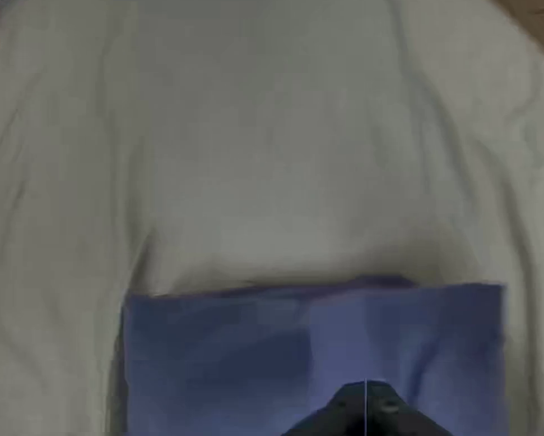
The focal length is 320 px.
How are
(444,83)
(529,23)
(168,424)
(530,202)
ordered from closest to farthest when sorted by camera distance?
(168,424) < (530,202) < (444,83) < (529,23)

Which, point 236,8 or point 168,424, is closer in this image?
point 168,424

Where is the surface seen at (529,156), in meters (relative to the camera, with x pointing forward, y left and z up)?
(0.284, -0.293, 0.084)

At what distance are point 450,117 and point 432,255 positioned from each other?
178 millimetres

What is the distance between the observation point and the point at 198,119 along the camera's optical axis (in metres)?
0.290

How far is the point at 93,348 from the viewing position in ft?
0.639

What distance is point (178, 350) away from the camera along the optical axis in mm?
184

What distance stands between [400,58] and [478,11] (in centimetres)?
40.0

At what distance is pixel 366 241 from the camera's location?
22.9 cm

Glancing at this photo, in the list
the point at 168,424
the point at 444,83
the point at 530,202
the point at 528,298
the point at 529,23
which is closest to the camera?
the point at 168,424

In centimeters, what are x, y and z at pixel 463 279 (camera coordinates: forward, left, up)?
(21.1, -14.7, -4.7)

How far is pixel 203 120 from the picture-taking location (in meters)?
0.289

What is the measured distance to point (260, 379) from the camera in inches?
6.62

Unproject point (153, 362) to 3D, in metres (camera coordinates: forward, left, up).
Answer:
(0.184, 0.080, -0.087)

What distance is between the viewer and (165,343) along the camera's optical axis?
0.188 meters

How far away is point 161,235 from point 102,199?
0.229 ft

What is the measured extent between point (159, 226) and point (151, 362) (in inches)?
3.84

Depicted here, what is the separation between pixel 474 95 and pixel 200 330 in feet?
1.309

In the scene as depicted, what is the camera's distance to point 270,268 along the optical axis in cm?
22.0

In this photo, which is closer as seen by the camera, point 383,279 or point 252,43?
point 383,279

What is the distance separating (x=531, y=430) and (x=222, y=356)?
238mm

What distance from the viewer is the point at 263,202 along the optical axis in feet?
0.806

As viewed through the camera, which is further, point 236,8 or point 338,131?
point 236,8
